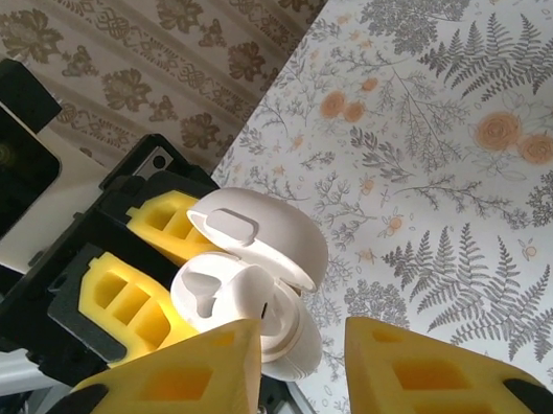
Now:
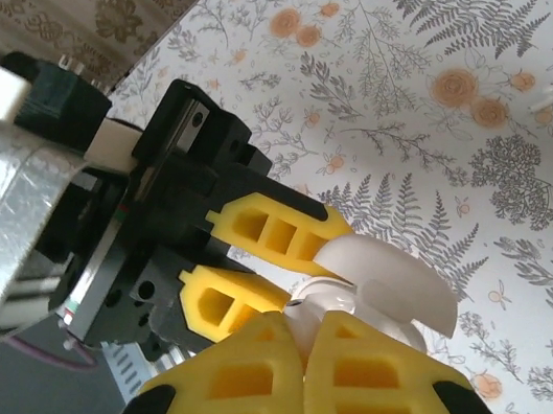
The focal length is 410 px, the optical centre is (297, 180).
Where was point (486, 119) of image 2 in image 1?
[536, 155]
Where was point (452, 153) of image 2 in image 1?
[507, 195]
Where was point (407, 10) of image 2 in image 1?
[439, 69]
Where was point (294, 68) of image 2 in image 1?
[345, 143]
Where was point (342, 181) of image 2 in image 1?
[403, 241]
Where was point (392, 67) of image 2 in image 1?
[434, 124]
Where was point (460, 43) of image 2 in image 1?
[495, 87]
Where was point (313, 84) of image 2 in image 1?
[363, 153]
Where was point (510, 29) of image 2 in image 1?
[543, 63]
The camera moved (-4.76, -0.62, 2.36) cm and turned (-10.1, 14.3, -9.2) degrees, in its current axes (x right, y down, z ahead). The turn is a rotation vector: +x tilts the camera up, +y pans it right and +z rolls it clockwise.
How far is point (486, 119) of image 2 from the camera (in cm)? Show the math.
In image 1: (536, 155)
Lens distortion: small
Without the rotation = (536, 155) rotated by (10.1, -14.3, 9.2) degrees = (423, 115)
Parallax in x = 423 - 486 = -63 px
Pixels from centre = 423 - 297 = 126 px
Depth = (focal length · move right - pixels from centre · move ahead) / parallax = (410 · (-4.76) - 126 · 2.36) / (-63) = (-1951.6 - 297.36) / (-63) = -2248.96 / (-63) = 35.7 cm
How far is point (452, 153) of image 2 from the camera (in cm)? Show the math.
In image 1: (507, 195)
Lens distortion: small
Without the rotation = (507, 195) rotated by (10.1, -14.3, 9.2) degrees = (392, 147)
Parallax in x = 392 - 452 = -60 px
Pixels from centre = 392 - 297 = 95 px
Depth = (focal length · move right - pixels from centre · move ahead) / parallax = (410 · (-4.76) - 95 · 2.36) / (-60) = (-1951.6 - 224.2) / (-60) = -2175.8 / (-60) = 36.3 cm
